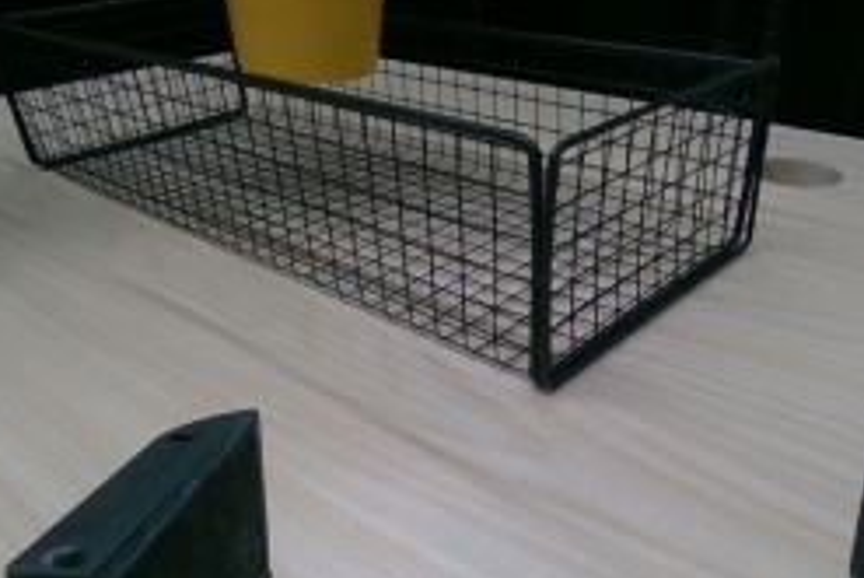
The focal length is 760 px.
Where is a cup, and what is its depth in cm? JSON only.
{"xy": [302, 19], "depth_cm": 29.5}
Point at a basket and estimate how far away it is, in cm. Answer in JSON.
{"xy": [358, 176], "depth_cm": 40.4}
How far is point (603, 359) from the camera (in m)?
0.26
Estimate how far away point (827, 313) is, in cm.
27.8
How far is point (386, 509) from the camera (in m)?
0.20
